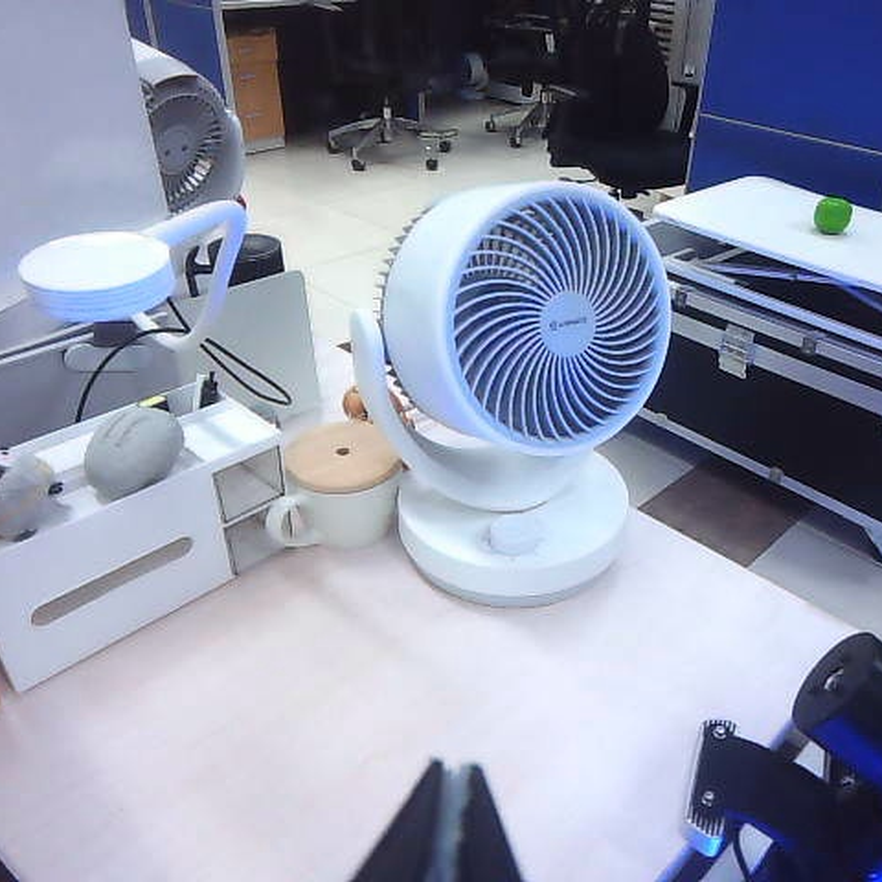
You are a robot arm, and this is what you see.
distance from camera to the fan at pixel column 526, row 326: 58.1 cm.
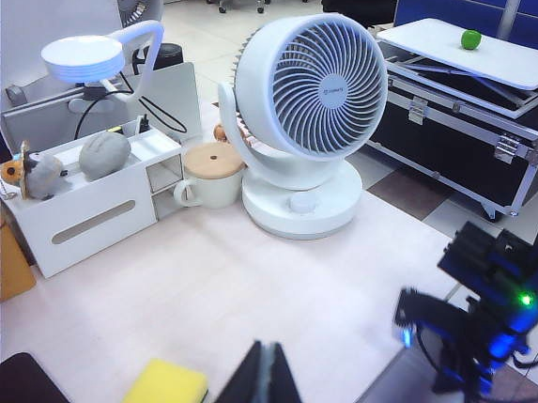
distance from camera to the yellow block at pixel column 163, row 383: 45.2 cm.
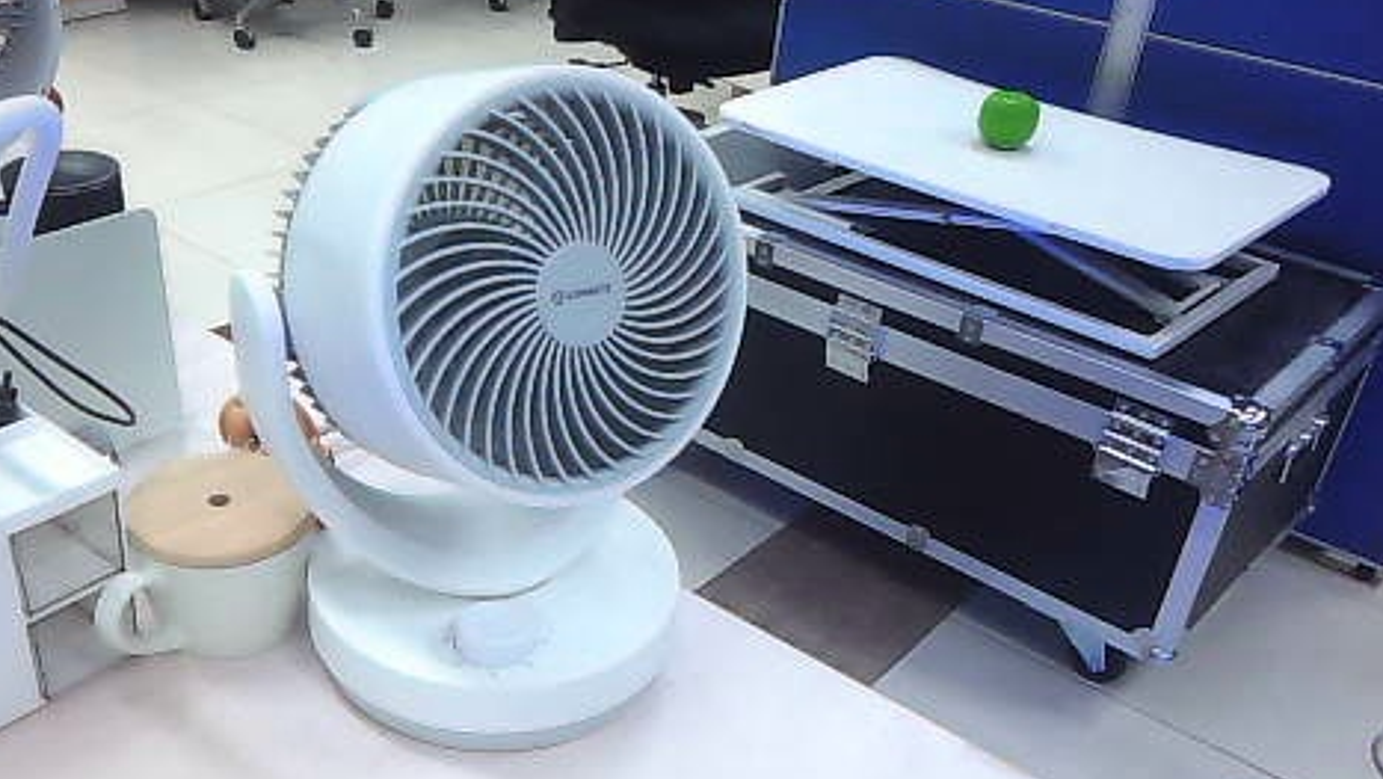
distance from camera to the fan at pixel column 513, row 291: 58.0 cm.
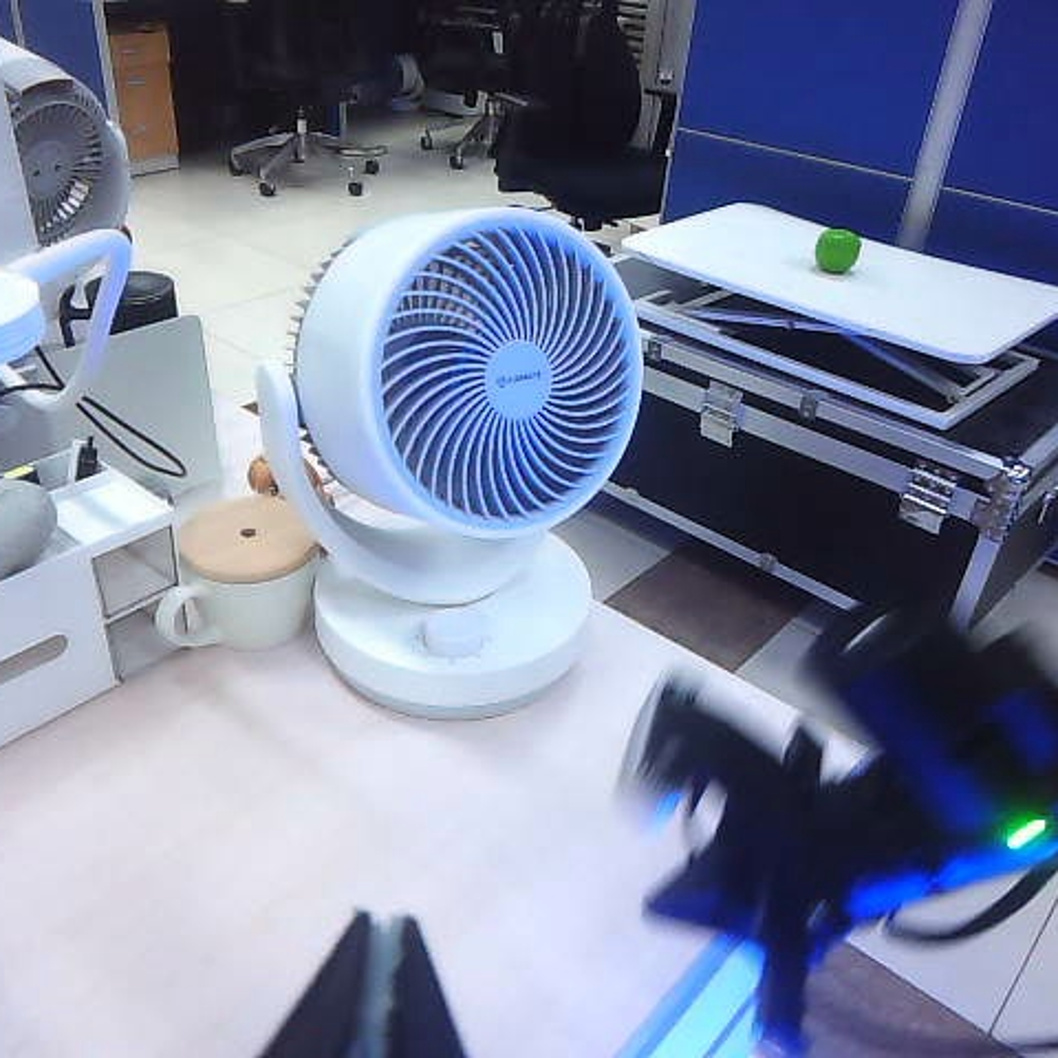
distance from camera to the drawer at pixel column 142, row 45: 420.1 cm.
